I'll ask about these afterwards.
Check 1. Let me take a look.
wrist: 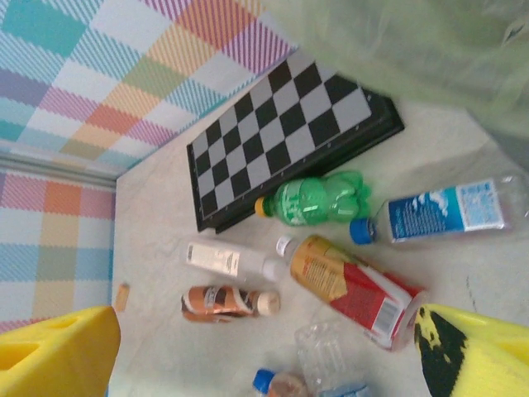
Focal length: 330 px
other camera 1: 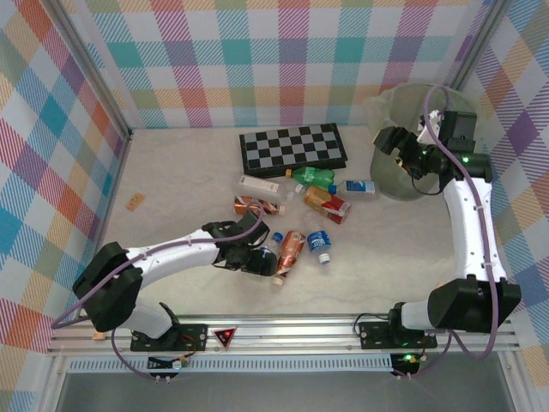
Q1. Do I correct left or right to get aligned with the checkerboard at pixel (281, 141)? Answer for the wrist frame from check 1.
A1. right

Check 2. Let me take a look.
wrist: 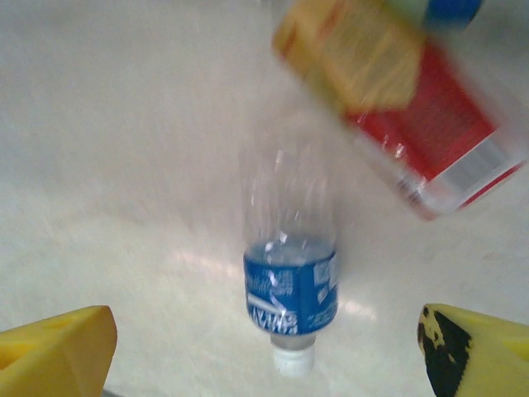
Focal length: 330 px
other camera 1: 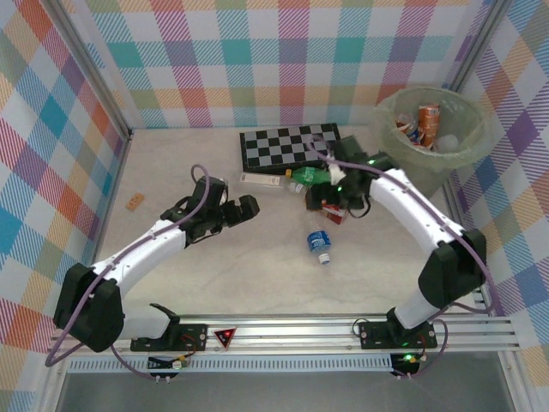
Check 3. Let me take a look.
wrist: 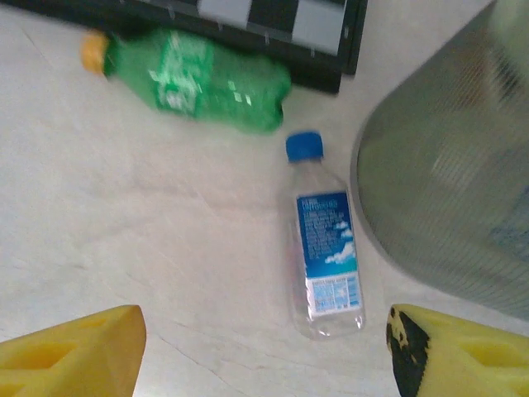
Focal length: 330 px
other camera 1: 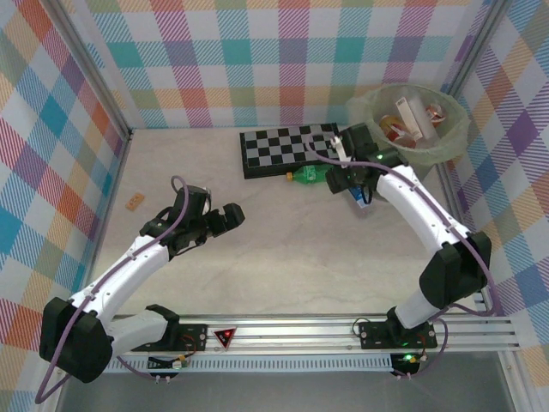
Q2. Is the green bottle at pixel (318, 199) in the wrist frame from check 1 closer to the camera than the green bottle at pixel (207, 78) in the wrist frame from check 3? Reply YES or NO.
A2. NO

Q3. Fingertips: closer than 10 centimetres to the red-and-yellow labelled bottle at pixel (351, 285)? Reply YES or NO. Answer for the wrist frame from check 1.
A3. NO

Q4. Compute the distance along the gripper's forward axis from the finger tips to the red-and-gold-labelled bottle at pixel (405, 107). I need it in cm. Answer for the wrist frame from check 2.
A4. 9.6

